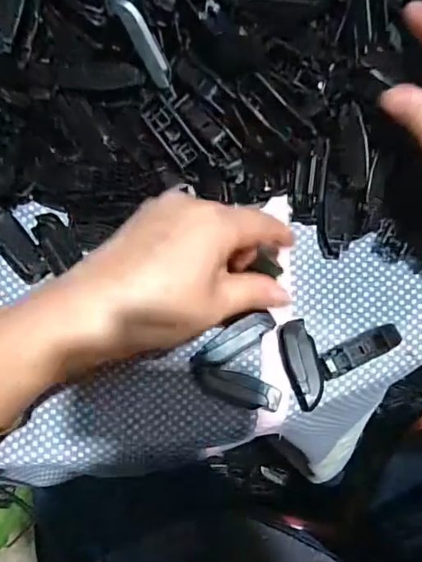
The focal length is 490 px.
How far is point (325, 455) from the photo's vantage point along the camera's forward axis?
430 mm

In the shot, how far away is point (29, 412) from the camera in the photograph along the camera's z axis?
29.6cm

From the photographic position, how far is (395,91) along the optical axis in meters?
0.277

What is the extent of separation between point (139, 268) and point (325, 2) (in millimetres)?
188

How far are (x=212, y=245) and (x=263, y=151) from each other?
10.6 cm

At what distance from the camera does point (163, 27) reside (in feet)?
0.977

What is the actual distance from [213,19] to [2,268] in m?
0.188

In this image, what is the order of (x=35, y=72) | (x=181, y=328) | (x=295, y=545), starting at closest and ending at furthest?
(x=181, y=328), (x=35, y=72), (x=295, y=545)

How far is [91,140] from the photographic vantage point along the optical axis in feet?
1.014

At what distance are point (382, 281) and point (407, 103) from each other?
104 millimetres

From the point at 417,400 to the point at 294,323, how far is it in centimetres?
72.9

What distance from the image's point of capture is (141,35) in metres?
0.290

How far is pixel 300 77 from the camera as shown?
11.76 inches

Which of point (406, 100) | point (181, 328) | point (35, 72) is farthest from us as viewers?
point (35, 72)

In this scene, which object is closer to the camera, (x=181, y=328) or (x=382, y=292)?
(x=181, y=328)

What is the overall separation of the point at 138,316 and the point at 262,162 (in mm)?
150

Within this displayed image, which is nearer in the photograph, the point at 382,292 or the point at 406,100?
the point at 406,100

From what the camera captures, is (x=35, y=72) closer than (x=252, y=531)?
Yes

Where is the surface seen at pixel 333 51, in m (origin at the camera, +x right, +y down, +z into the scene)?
(0.070, -0.122, 0.306)

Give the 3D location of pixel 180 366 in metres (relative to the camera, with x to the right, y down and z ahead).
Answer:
(-0.018, 0.056, 0.305)

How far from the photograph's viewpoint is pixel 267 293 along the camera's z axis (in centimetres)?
27.2

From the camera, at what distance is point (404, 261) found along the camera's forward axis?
32.8cm

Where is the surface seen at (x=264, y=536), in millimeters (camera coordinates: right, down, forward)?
(51, 240, 418)
